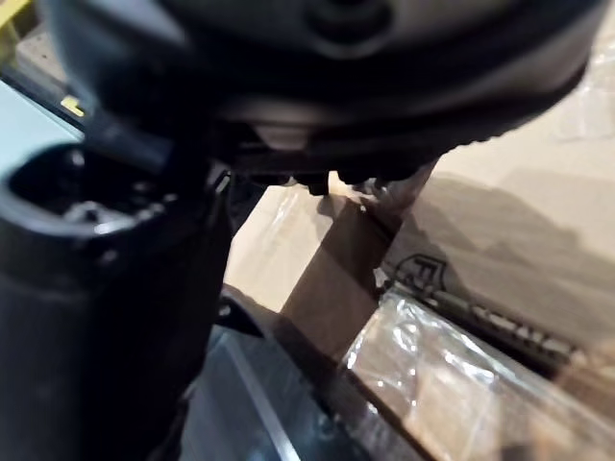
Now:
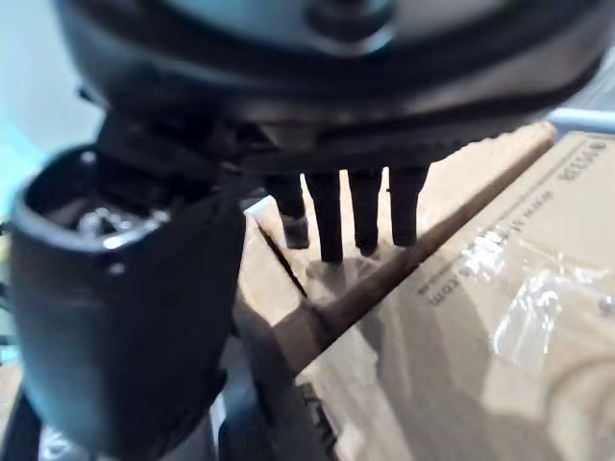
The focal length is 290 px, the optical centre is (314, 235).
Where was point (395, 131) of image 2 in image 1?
on the gripper
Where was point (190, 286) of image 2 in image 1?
on the gripper
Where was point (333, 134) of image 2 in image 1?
on the gripper
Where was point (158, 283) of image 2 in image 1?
on the gripper
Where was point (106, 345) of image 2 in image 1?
on the gripper
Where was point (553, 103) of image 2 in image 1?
on the gripper
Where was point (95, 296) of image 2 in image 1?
on the gripper
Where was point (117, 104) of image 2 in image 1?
on the gripper
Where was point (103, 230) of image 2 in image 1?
on the gripper
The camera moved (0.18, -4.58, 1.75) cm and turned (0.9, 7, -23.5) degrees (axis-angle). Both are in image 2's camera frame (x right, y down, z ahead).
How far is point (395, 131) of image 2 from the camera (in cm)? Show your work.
In image 1: it moves with the camera, so can't triangulate
Depth: about 5.5 cm
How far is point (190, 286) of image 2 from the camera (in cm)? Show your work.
In image 1: it moves with the camera, so can't triangulate
Depth: about 5.3 cm
